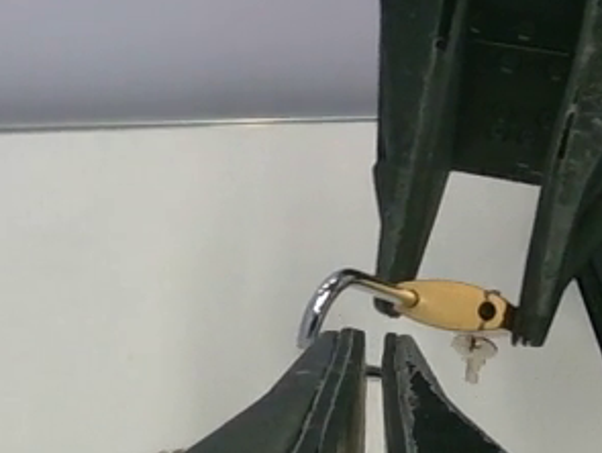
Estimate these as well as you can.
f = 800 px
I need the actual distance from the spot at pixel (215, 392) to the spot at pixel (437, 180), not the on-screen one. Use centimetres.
approx 32.0 cm

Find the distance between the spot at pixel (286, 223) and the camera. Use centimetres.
Depth: 64.6 cm.

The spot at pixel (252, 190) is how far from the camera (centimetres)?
Around 67.9 cm.

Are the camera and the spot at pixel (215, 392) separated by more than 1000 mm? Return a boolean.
False

